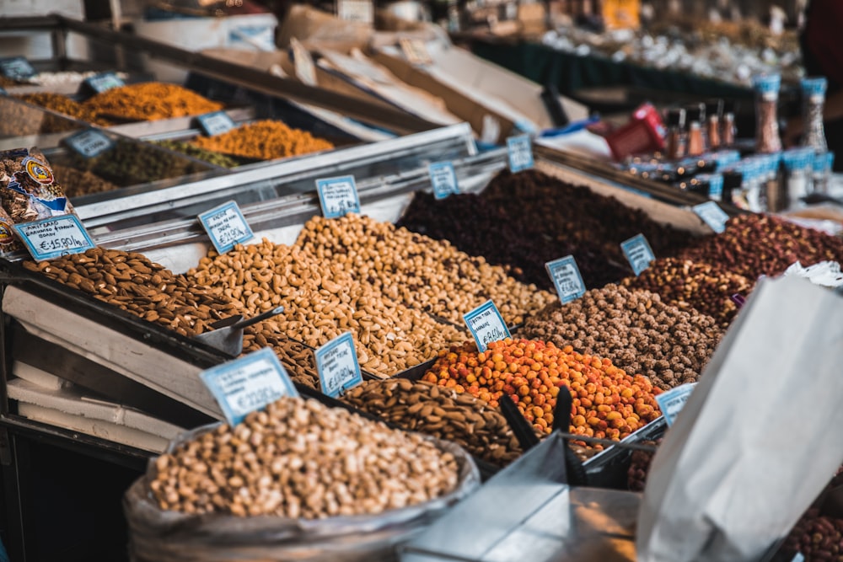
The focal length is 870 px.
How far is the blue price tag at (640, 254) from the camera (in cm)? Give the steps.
Edges: (629, 238), (647, 268)
Actual size ≈ 12.0 cm
Apparent size = √((647 - 629)² + (268 - 238)²) = 35 px
Depth = focal length · actual size / apparent size = 870 · 12.0 / 35 = 298.3 cm
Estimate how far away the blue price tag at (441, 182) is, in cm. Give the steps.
Edges: (436, 162), (445, 198)
Actual size ≈ 14.2 cm
Apparent size = √((445 - 436)² + (198 - 162)²) = 37 px
Depth = focal length · actual size / apparent size = 870 · 14.2 / 37 = 333.9 cm
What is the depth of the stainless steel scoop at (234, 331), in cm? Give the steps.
Edges: (218, 350), (281, 306)
Actual size ≈ 17.0 cm
Apparent size = √((281 - 218)² + (350 - 306)²) = 77 px
Depth = focal length · actual size / apparent size = 870 · 17.0 / 77 = 192.1 cm
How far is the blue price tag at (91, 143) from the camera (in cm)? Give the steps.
Edges: (63, 141), (113, 141)
Actual size ≈ 18.1 cm
Apparent size = 113 - 63 = 50 px
Depth = focal length · actual size / apparent size = 870 · 18.1 / 50 = 314.9 cm
